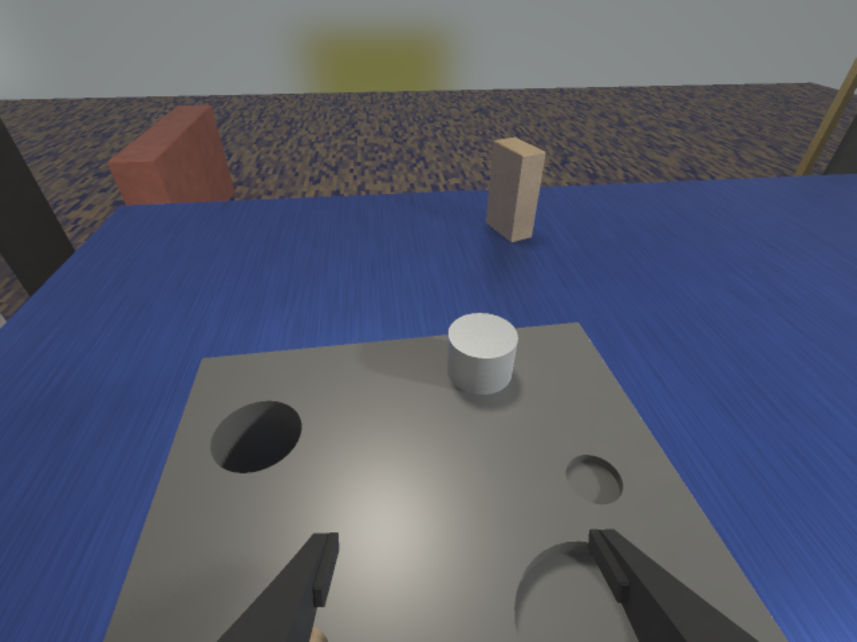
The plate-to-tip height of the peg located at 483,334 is 2.3 cm.
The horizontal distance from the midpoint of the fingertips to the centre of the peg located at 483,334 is 10.6 cm.
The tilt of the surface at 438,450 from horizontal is 0°.
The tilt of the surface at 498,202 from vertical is 0°.
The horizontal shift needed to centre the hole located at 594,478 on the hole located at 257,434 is 13.8 cm.
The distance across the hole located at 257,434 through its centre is 3.7 cm.
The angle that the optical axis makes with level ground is 39°.
